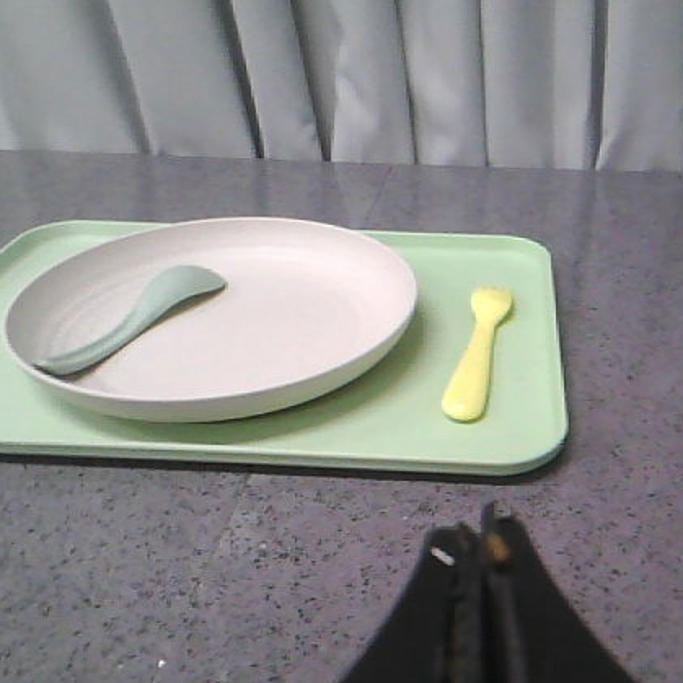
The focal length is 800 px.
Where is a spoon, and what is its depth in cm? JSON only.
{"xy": [183, 281], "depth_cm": 50.3}
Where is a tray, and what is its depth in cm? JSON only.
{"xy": [382, 423], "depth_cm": 40.8}
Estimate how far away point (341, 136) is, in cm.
77.4
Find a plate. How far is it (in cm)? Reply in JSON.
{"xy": [313, 305], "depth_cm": 51.0}
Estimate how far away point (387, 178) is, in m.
0.74
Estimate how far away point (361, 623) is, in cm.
30.3
